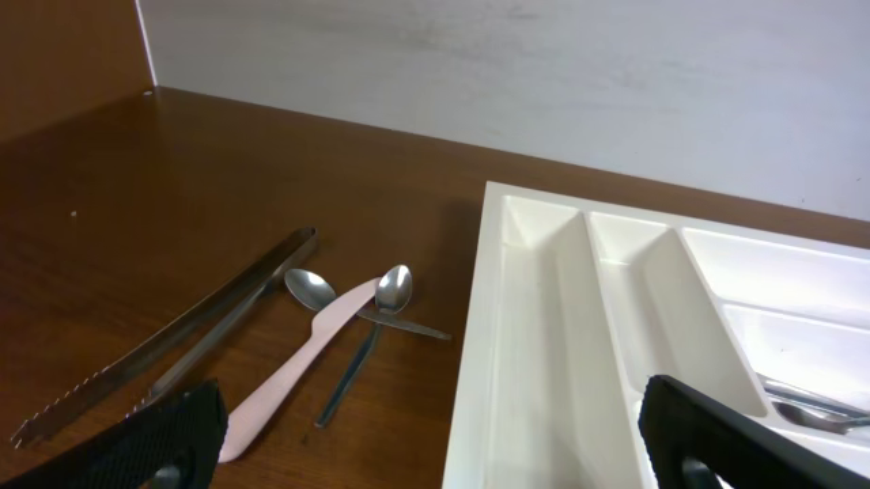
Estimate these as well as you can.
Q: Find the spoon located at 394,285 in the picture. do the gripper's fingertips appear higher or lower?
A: Lower.
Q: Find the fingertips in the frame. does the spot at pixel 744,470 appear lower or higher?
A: Lower.
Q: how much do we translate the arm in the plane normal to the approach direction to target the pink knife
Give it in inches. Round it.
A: Left 4 in / down 5 in.
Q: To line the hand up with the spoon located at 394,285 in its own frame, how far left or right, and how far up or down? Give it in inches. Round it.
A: Left 1 in / down 4 in.
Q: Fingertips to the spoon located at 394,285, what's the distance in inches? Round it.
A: ~9 in.
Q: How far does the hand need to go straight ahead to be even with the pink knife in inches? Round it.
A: ~4 in.
